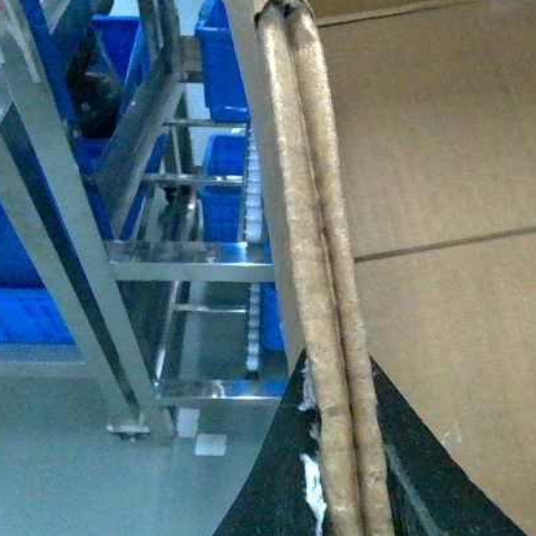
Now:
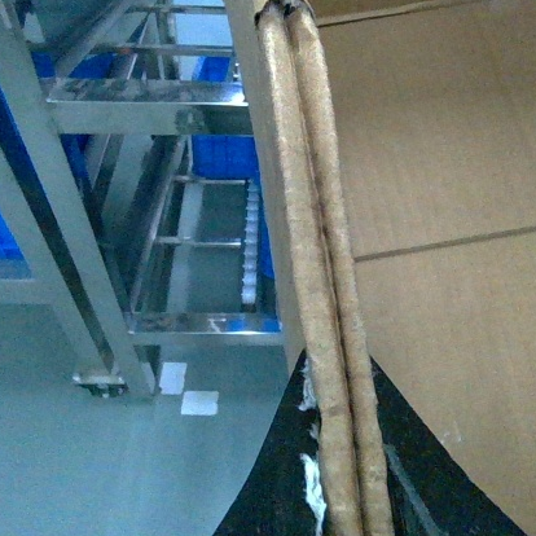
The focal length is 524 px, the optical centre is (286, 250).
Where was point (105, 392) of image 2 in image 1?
[132, 437]
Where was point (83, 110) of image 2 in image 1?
[134, 268]
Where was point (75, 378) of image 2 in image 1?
[109, 428]
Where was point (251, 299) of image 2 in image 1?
[255, 367]
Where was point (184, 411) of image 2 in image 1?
[198, 451]
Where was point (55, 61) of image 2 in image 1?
[111, 224]
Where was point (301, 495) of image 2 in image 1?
on the gripper
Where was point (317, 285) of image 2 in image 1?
moved
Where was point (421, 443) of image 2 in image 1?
on the gripper
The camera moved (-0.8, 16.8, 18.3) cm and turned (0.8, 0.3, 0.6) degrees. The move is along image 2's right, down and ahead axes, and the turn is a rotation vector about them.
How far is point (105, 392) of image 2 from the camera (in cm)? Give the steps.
Match in image 1: (132, 437)
Lens distortion: small
Corrected for the turn = (132, 437) rotated by (-0.8, -0.3, -0.6) degrees = (130, 447)
Shift in y = 447 - 392 = 55 px
Pixels from centre = 447 - 250 = 197 px
Depth = (focal length · move down - pixels from centre · move ahead) / shift = (524 · 16.8 - 197 · 18.3) / 55 = (8803.2 - 3605.1) / 55 = 5198.1 / 55 = 94.5 cm
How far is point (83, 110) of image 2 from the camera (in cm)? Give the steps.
Match in image 1: (134, 268)
Lens distortion: small
Corrected for the turn = (134, 268) rotated by (-0.8, -0.3, -0.6) degrees = (131, 277)
Shift in y = 277 - 110 = 167 px
Pixels from centre = 277 - 250 = 27 px
Depth = (focal length · move down - pixels from centre · move ahead) / shift = (524 · 16.8 - 27 · 18.3) / 167 = (8803.2 - 494.1) / 167 = 8309.1 / 167 = 49.8 cm
